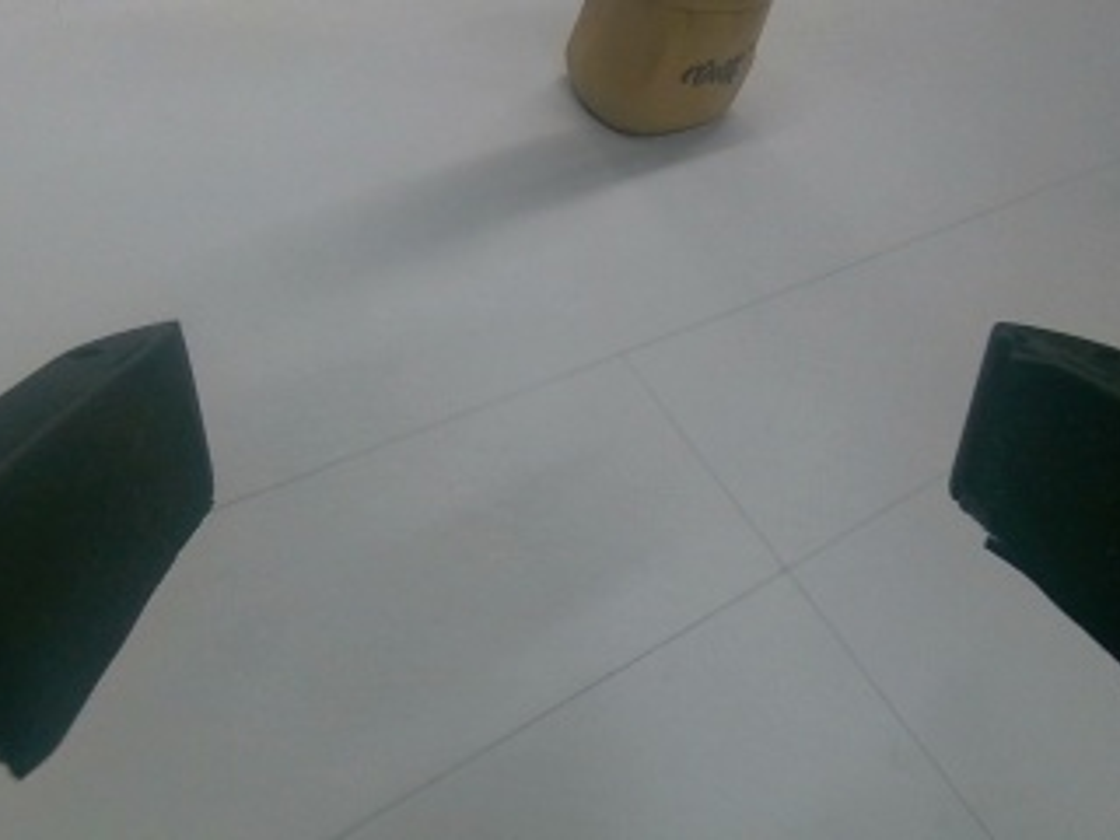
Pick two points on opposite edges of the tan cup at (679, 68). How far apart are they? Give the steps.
True span ≈ 8.1 cm
Edges: (568, 68), (750, 68)
Apparent span = 750 - 568 = 182 px
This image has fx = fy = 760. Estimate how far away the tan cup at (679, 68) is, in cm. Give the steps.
Distance from the camera = focal length × true span / apparent span = 760 × 8.1 / 182 = 33.8 cm
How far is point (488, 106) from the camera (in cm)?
34.6
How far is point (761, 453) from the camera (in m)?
0.258
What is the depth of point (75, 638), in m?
0.066
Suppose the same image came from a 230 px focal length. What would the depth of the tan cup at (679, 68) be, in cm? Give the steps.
Distance from the camera = focal length × true span / apparent span = 230 × 8.1 / 182 = 10.2 cm
